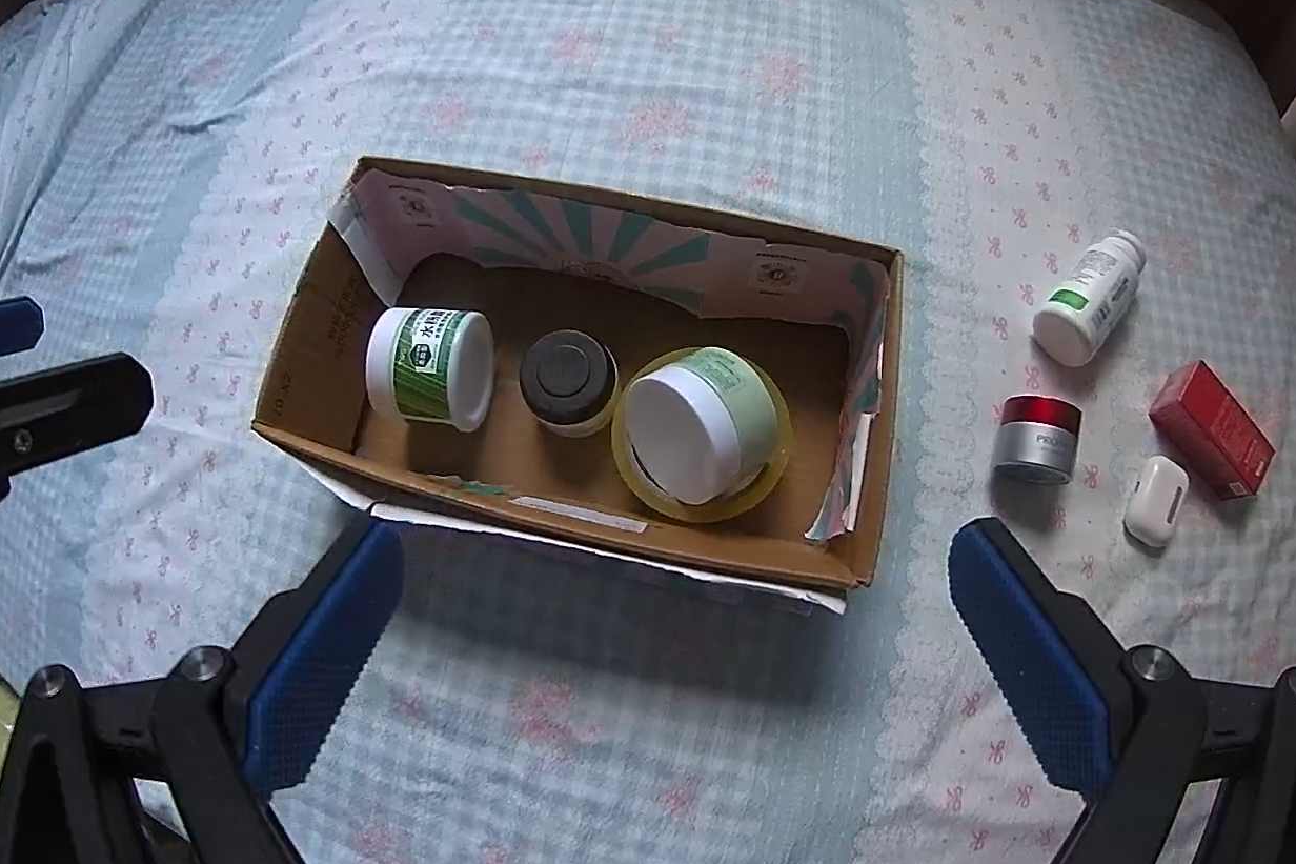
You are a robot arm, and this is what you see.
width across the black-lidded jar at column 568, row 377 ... 5.2 centimeters.
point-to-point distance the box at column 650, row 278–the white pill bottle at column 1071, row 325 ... 26.1 centimeters.
